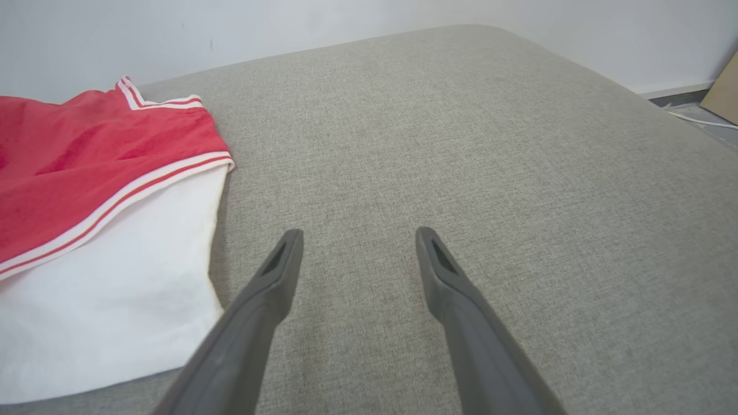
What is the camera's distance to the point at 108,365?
116 mm

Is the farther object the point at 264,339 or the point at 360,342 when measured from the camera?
the point at 360,342

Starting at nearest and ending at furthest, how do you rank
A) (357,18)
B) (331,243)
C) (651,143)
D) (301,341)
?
(301,341) < (331,243) < (651,143) < (357,18)

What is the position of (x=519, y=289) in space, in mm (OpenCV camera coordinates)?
(69, 39, 131)

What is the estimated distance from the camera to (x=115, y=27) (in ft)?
1.43

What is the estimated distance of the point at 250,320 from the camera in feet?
0.23

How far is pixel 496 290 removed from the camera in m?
0.13

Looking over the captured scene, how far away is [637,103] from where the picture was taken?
0.22m

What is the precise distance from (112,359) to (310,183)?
0.408ft

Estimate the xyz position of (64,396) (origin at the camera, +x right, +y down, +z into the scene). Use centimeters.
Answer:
(-13.0, 8.2, 11.1)

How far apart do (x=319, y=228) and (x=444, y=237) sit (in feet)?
0.22

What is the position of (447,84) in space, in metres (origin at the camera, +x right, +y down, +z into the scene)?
(0.067, -0.103, 0.243)

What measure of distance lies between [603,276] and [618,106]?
16.0cm

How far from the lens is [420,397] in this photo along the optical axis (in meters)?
0.11

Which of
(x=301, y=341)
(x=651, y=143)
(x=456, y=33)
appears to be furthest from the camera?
(x=456, y=33)

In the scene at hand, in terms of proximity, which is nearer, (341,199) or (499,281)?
(499,281)

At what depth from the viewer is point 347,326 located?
0.411 feet

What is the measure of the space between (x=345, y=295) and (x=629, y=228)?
151mm

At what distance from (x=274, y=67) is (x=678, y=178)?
1.121 feet

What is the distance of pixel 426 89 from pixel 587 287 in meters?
0.18

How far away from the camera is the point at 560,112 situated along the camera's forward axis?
0.21 metres

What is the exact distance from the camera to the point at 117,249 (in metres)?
0.15

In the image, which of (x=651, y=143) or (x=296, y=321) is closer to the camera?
(x=296, y=321)
